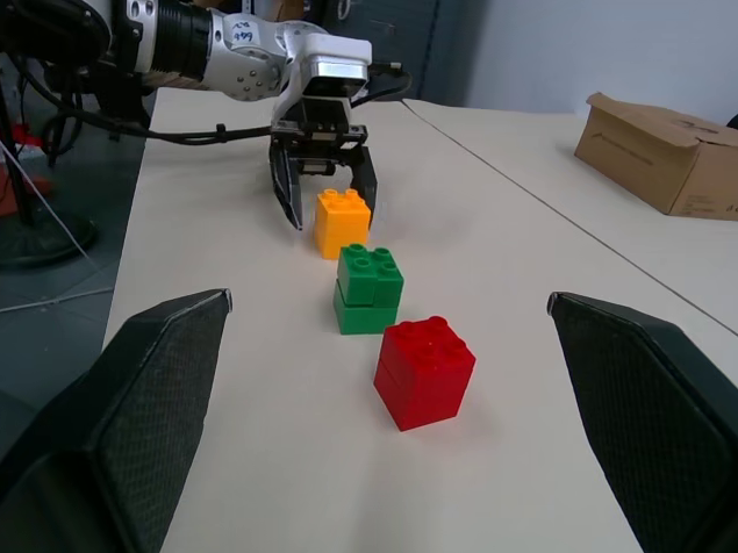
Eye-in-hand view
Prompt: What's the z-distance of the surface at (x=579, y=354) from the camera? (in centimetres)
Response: Estimated at 9.0 cm.

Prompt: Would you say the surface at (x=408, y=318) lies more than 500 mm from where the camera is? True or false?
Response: false

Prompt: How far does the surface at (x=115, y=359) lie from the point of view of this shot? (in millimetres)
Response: Approximately 65 mm.

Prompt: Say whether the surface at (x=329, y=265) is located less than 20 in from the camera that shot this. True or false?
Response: true

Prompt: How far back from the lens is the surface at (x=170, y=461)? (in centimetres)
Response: 7.0 cm or so.

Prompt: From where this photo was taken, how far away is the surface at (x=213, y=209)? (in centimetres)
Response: It's roughly 36.1 cm from the lens.

